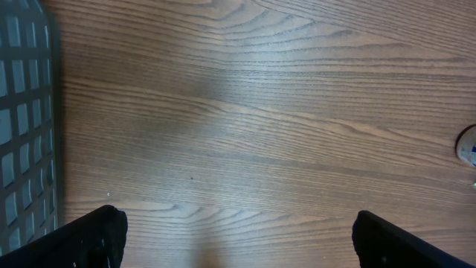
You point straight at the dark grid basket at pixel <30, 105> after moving 18.7 centimeters left and 0.1 centimeters up.
